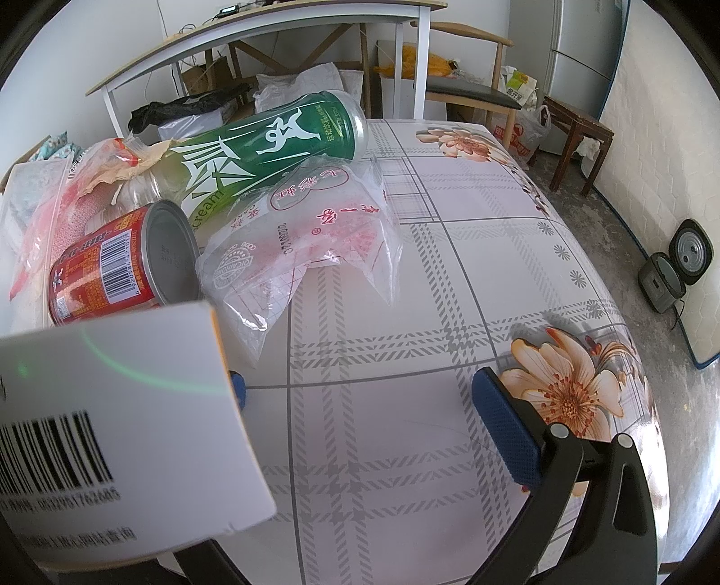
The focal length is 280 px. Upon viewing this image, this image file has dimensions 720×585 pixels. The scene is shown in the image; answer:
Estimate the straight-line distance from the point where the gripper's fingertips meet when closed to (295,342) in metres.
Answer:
0.034

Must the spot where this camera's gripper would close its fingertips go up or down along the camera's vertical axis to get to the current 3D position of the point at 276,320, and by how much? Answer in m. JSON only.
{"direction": "up", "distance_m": 0.026}

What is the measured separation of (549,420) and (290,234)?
150 mm

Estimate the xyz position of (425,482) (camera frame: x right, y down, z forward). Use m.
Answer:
(0.028, 0.074, 0.091)

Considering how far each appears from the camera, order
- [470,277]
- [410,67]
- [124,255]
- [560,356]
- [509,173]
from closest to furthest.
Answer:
[124,255] → [560,356] → [470,277] → [509,173] → [410,67]

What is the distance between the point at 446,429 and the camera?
10.3cm

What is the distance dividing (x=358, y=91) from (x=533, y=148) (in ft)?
3.136

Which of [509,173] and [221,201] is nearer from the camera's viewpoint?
[221,201]

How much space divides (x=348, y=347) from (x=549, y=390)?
0.103 metres

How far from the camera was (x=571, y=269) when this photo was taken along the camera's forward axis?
0.150 m

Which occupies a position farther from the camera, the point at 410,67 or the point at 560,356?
the point at 410,67

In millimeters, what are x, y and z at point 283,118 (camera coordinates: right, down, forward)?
(-52, -129, 162)

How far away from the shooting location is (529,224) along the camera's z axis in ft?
0.583

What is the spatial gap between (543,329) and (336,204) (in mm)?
126

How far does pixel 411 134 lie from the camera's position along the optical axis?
273 mm

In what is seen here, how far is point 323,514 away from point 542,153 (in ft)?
6.855

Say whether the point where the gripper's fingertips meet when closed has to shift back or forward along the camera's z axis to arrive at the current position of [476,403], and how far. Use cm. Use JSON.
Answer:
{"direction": "back", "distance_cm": 2.5}

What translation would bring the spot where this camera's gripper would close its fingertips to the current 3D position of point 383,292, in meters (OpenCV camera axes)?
(0.013, -0.040, 0.016)

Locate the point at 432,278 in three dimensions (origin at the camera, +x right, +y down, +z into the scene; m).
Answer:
(0.042, -0.012, 0.151)

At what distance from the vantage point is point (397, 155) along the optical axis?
240 millimetres

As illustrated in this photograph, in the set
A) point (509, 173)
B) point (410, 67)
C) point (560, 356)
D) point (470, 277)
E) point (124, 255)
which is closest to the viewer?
point (124, 255)

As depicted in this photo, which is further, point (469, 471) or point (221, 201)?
point (221, 201)

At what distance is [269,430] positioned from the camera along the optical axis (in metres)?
0.105

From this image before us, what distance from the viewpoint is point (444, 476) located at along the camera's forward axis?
0.092 metres

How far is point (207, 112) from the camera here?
0.753 meters

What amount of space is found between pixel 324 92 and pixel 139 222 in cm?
17.1

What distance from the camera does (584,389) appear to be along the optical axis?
0.335 feet
